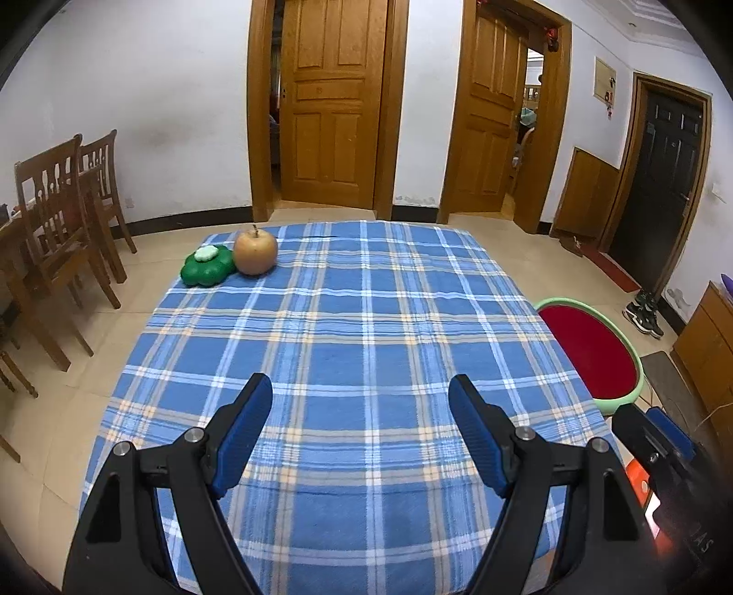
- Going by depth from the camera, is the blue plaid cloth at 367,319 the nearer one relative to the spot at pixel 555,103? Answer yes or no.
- Yes
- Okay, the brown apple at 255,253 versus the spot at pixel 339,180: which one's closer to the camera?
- The brown apple at 255,253
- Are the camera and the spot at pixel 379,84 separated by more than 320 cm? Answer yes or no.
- No
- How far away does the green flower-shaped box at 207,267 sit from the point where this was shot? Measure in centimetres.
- About 36.2 cm
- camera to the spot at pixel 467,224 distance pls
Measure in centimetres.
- About 207.1 cm
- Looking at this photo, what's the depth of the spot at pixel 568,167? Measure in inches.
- About 67.4 in
